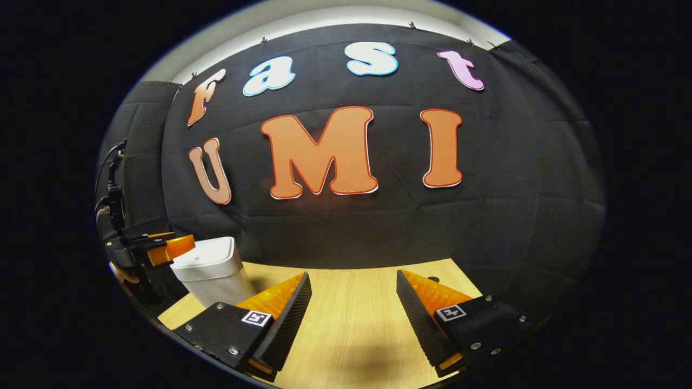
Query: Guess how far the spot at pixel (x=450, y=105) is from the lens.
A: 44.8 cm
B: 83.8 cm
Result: A
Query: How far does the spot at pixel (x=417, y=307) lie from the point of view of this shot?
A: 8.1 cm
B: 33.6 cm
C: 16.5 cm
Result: A
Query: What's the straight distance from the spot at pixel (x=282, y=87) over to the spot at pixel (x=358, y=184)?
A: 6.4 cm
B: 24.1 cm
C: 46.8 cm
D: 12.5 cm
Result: C
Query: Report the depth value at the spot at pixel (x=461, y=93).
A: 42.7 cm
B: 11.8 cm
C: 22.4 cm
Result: A
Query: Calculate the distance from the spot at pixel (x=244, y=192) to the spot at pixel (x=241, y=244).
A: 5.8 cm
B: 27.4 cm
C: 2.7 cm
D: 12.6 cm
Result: B
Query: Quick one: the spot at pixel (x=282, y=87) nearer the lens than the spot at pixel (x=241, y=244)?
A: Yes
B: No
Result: A
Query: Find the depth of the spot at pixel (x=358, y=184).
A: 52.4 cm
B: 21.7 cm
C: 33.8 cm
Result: A
